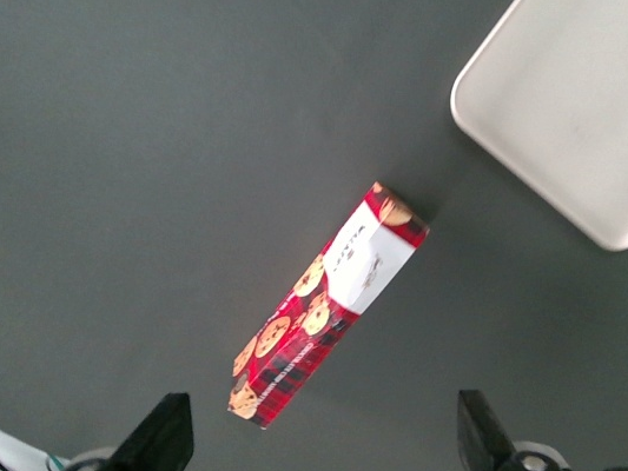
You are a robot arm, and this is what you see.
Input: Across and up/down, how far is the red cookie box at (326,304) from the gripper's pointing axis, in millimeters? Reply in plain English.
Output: It's 11 mm to the left and 37 mm down in the gripper's frame.
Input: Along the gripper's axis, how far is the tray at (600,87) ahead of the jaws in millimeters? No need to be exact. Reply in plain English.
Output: The tray: 307 mm.
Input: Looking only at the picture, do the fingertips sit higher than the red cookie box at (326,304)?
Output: No.
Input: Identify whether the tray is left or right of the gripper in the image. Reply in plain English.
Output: Going by the photo, right.
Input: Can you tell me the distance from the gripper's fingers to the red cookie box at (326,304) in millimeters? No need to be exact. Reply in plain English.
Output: 236 mm, roughly.
